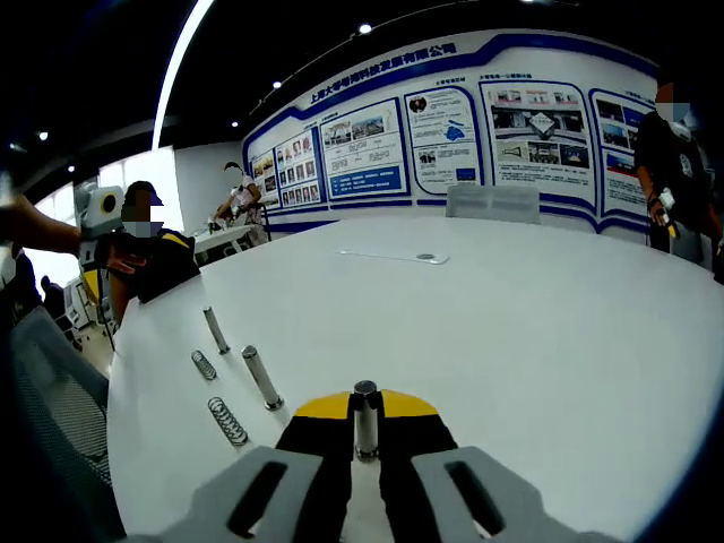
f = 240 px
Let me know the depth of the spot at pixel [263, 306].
13.8 in
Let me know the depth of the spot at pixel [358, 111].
86.4 in
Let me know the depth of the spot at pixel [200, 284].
20.2 in
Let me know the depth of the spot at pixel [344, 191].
109.6 in
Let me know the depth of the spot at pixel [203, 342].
10.3 in
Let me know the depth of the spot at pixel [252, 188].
91.1 in
